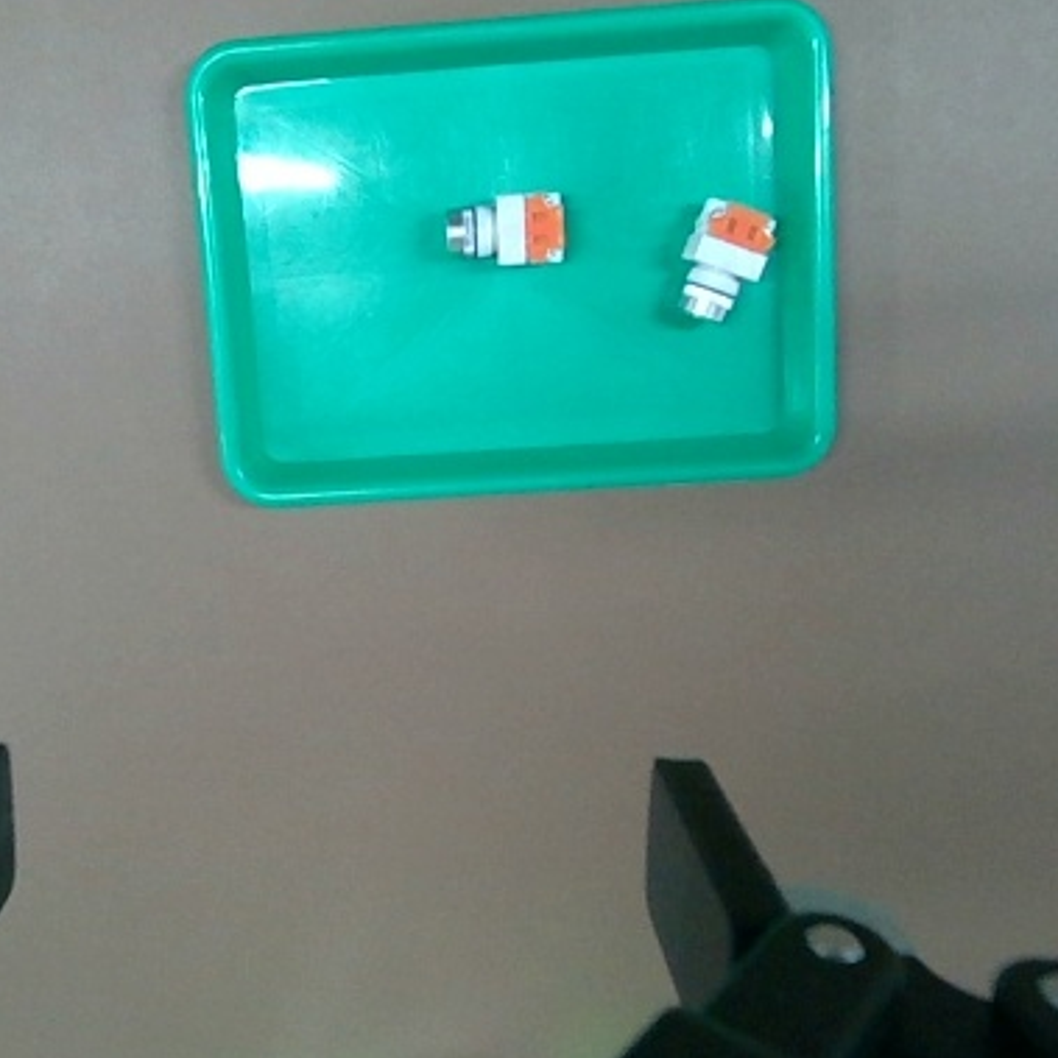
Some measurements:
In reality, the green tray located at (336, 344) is 33.5 cm wide.
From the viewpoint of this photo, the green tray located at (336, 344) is 61.5 cm away.
